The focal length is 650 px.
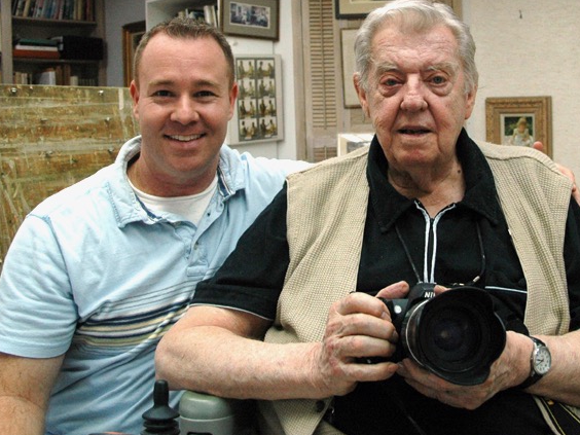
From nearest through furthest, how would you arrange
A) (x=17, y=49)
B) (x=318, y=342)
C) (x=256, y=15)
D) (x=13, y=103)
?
(x=318, y=342) < (x=13, y=103) < (x=256, y=15) < (x=17, y=49)

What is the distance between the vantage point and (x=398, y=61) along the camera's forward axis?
1.45 m

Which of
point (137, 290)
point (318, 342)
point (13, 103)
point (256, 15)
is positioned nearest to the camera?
point (318, 342)

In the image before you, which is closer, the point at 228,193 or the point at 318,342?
the point at 318,342

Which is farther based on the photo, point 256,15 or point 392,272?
point 256,15

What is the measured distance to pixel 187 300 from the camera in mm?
1583

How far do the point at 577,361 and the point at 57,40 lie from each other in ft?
18.1

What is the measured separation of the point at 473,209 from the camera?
144 centimetres

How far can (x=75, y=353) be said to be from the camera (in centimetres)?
159

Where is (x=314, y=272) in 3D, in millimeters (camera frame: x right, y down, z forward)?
(54, 122, 1457)

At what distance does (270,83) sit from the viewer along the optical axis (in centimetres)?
437

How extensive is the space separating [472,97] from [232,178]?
2.10 ft

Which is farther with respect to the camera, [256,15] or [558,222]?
[256,15]

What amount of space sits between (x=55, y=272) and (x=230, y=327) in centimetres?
42

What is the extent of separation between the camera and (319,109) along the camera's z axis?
4.36 metres

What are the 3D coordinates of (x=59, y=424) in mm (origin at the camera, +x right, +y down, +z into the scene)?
(-552, 494, 1579)

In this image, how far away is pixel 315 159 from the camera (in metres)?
4.43

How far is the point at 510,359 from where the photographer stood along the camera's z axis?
1190mm

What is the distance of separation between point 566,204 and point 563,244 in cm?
9

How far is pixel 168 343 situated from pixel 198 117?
0.55 m

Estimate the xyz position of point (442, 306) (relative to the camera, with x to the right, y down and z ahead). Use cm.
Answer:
(26, 15, 109)

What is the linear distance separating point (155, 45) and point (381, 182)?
65 centimetres

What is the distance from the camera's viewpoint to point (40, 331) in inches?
57.7
